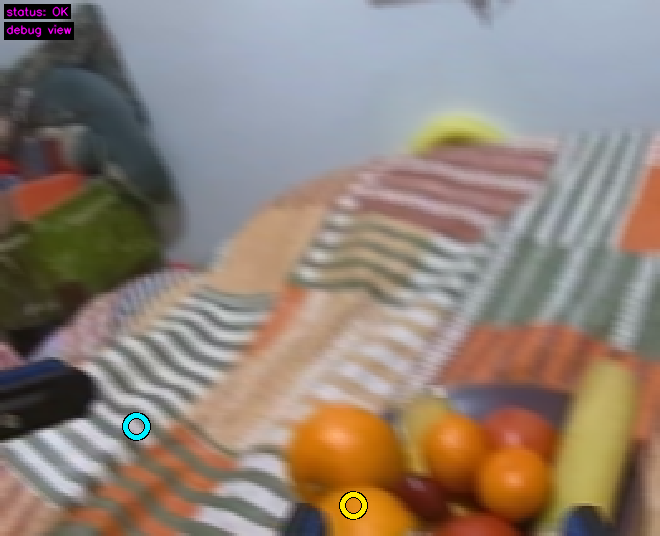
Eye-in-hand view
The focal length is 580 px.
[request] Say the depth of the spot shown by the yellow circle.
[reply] 0.25 m
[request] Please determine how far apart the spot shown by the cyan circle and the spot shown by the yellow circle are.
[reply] 0.26 m
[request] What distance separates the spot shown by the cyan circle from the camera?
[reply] 0.44 m
